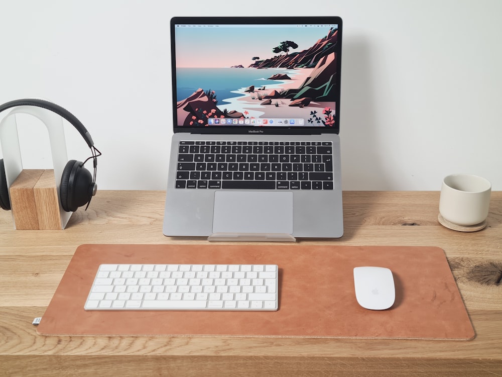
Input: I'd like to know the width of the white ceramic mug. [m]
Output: 0.09
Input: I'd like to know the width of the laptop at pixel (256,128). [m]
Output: 0.28
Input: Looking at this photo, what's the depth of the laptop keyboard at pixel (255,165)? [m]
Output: 1.30
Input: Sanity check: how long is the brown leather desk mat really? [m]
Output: 0.60
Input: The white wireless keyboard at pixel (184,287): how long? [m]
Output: 0.28
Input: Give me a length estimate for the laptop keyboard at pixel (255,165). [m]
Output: 0.27
